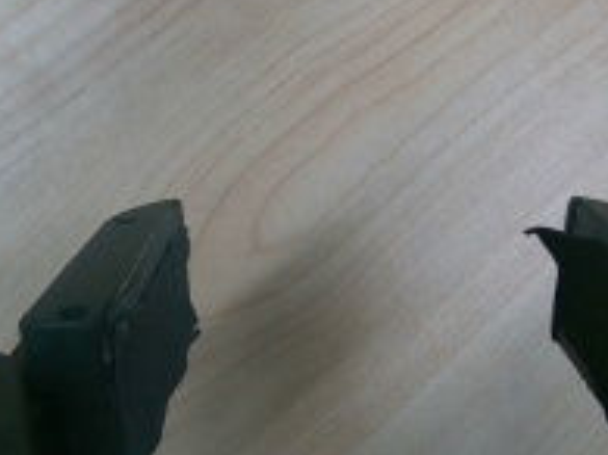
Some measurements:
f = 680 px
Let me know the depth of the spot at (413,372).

approximately 14.7 cm

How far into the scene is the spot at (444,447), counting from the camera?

approximately 14.7 cm

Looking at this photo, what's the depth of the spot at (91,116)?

approximately 14.2 cm

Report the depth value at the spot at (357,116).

approximately 14.9 cm

